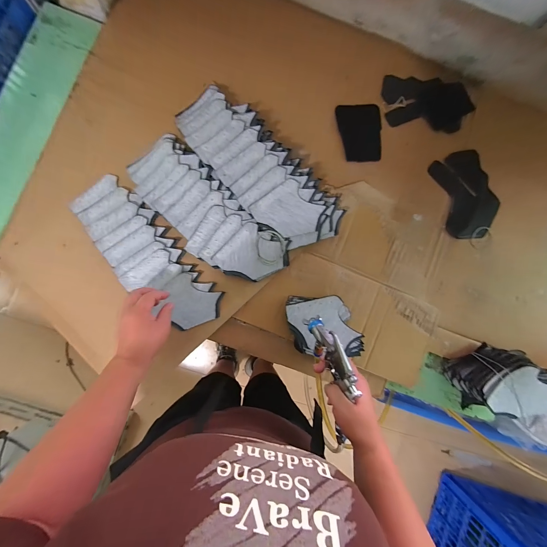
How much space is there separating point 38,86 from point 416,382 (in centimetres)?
100.4

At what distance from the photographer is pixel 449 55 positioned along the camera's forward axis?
0.509 meters

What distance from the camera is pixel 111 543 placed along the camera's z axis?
16.5 centimetres

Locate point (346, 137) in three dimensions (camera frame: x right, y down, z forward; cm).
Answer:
(16.0, -29.7, 54.5)

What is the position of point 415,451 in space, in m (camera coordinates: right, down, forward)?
(0.748, 0.936, 1.319)

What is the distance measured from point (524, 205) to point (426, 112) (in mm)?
327

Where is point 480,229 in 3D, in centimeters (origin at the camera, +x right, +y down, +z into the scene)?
(44.8, -9.5, 54.1)

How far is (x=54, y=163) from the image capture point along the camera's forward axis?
0.475 m

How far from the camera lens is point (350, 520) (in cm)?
21.1

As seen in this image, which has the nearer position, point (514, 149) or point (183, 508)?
point (183, 508)

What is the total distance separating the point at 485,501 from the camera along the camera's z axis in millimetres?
1111

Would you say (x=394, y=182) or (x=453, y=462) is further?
(x=453, y=462)

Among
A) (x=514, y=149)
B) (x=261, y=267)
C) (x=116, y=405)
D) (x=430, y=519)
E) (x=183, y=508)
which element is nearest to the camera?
(x=183, y=508)

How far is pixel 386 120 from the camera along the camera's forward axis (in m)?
0.547

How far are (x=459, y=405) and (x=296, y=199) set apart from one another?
1.836 ft

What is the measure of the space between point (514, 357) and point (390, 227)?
0.334 meters

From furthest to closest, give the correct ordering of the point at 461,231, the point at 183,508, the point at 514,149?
the point at 514,149 → the point at 461,231 → the point at 183,508

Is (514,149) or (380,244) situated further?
(514,149)

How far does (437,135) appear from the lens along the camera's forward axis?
546mm

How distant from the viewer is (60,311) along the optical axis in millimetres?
482

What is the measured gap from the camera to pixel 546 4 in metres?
0.436

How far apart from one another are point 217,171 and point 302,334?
344mm

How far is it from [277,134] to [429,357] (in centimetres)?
58.3
